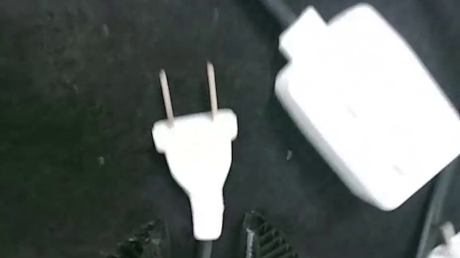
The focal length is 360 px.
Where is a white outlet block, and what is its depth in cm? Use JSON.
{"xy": [368, 103], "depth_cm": 9.4}
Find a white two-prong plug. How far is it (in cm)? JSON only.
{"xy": [196, 155], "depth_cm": 11.0}
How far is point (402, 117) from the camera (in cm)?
9.4
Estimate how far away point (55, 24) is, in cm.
10.0
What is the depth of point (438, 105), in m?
0.09
